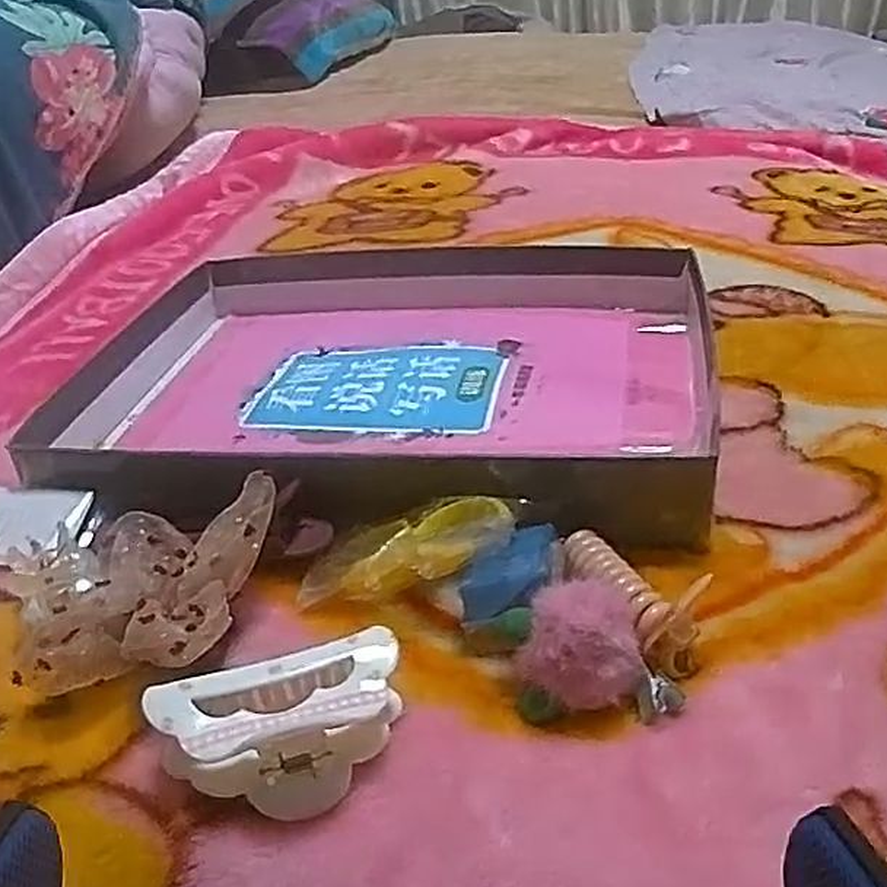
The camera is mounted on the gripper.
- If this photo were mirrored left to right, would the pink pompom end up on the left half? Return JSON.
- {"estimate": "yes"}
- If this photo were cropped to just its left half, would most of the pink pompom survive the crop? Return JSON.
- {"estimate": "no"}
